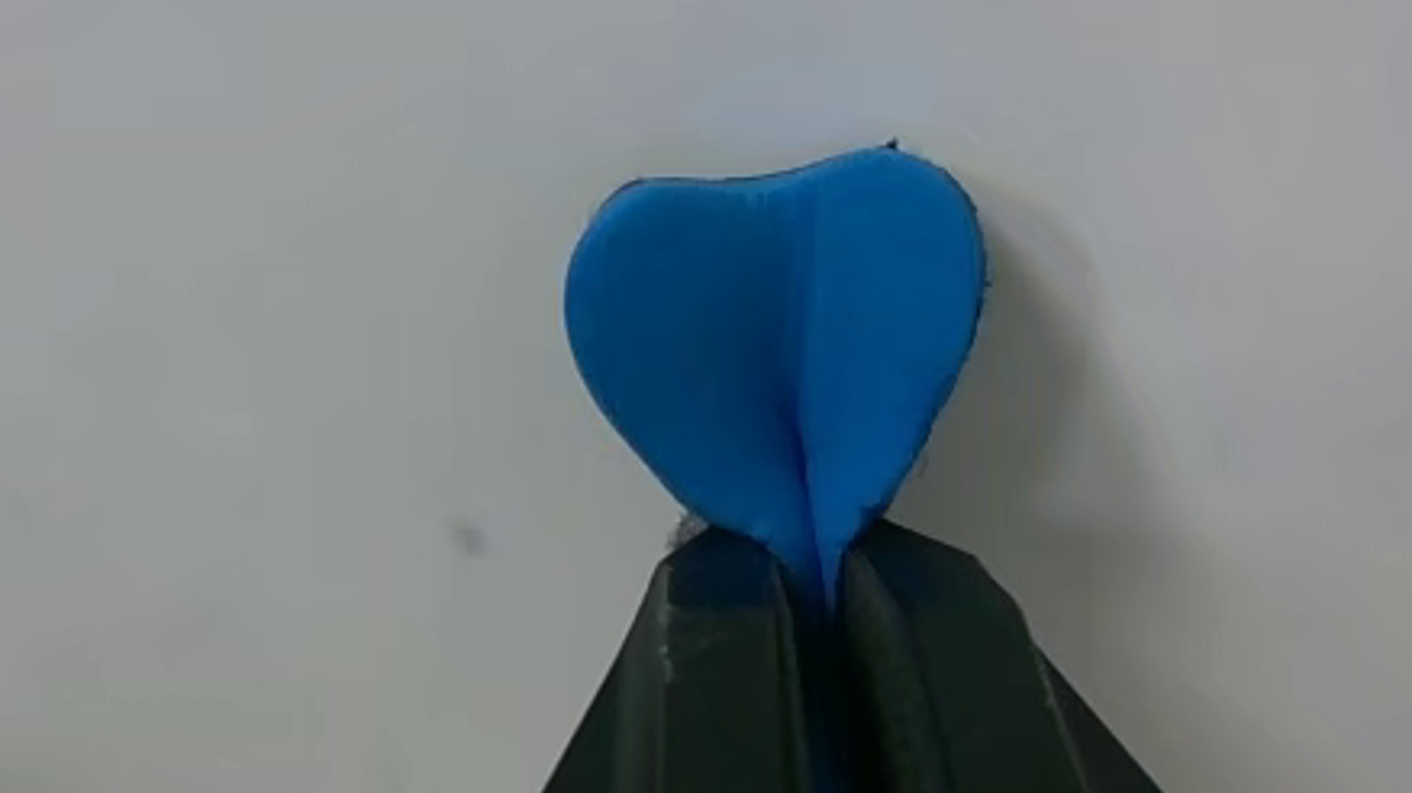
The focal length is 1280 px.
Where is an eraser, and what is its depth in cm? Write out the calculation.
Location: (775, 346)
Endpoints: (597, 216), (934, 420)
Size in pixels = √((934 − 597)² + (420 − 216)²) = 394 px
True size ≈ 2.8 cm
Depth = focal length × true size / size in pixels = 1280 × 2.8 / 394 = 9.1 cm
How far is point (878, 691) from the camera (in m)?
0.077
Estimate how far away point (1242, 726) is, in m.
0.111
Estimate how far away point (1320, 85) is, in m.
0.091
